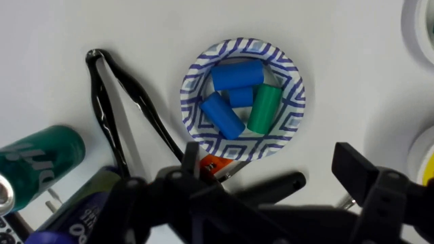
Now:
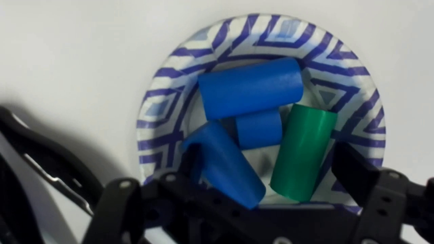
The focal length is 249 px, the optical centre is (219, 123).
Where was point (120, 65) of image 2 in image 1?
[173, 41]
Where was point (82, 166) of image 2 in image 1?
[144, 92]
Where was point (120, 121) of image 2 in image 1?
[167, 72]
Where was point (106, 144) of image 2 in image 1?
[157, 83]
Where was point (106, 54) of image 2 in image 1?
[167, 33]
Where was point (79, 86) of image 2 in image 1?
[149, 48]
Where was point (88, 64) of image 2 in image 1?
[156, 37]
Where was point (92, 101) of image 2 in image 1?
[154, 58]
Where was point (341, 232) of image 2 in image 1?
on the gripper
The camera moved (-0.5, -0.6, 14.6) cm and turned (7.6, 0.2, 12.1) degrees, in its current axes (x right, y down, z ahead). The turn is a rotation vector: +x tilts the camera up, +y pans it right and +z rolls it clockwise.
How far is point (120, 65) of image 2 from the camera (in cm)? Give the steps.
In image 1: (173, 41)
Lens distortion: small
Without the rotation = (173, 41) rotated by (-7.6, -0.2, -12.1) degrees = (161, 87)
Parallax in x = 161 - 120 = 41 px
Pixels from centre = 161 - 219 = -58 px
Depth = (focal length * move right - pixels from centre * move ahead) / parallax = (249 * (-0.5) - (-58) * 14.6) / 41 = (-124.5 - (-846.8)) / 41 = 722.3 / 41 = 17.6 cm
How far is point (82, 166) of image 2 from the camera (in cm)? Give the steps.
In image 1: (144, 92)
Lens distortion: small
Without the rotation = (144, 92) rotated by (-7.6, -0.2, -12.1) degrees = (142, 141)
Parallax in x = 142 - 82 = 60 px
Pixels from centre = 142 - 219 = -77 px
Depth = (focal length * move right - pixels from centre * move ahead) / parallax = (249 * (-0.5) - (-77) * 14.6) / 60 = (-124.5 - (-1124.2)) / 60 = 999.7 / 60 = 16.7 cm
